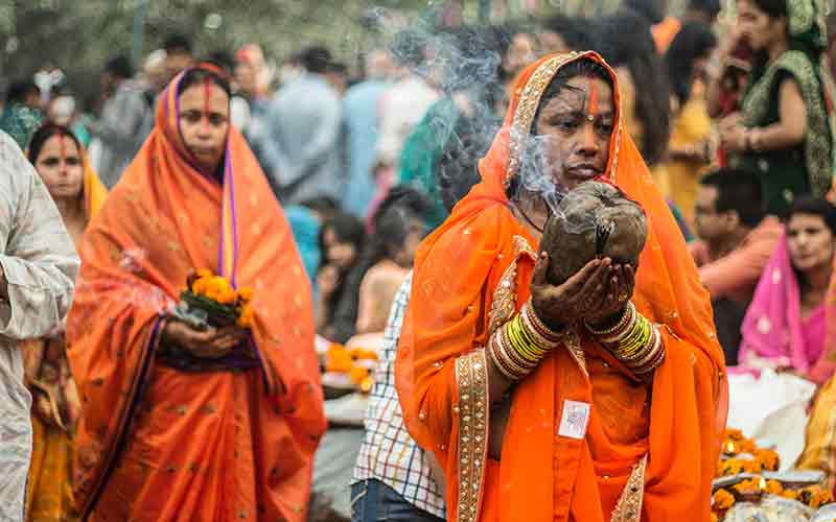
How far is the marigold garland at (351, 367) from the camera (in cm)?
814.8
